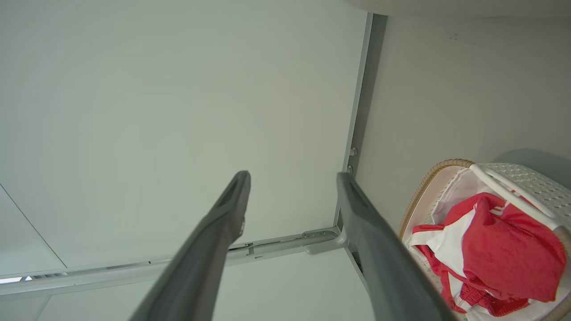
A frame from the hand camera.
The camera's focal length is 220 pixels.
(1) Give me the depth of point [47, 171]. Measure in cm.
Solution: 66.2cm
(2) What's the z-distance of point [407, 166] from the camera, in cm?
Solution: 64.6cm
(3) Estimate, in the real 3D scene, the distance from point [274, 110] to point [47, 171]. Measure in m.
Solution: 0.748m
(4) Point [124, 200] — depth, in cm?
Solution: 77.2cm
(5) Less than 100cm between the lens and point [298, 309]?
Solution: yes
